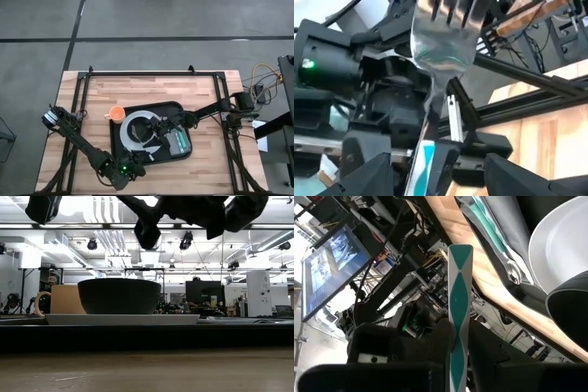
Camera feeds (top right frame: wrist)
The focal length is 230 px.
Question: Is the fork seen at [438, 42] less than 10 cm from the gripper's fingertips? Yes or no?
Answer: Yes.

